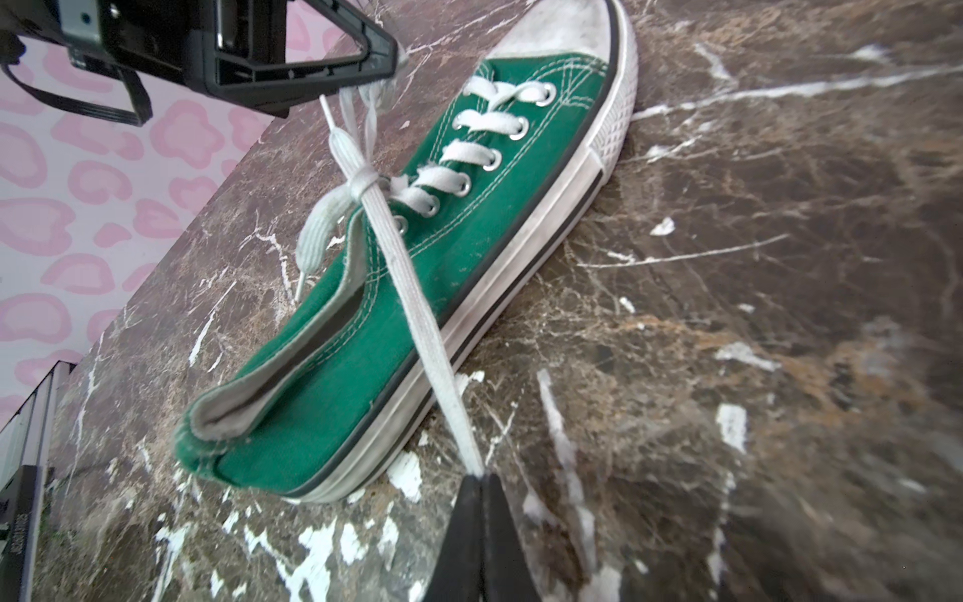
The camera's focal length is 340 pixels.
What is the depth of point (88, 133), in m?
0.448
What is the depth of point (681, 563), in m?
0.086
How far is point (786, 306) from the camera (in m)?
0.099
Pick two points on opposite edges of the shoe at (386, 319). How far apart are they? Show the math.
True size ≈ 22.0 cm
Endpoints: (309, 501), (511, 29)
Size in the image = sqrt((511 - 309)^2 + (501 - 29)^2) = 513 px
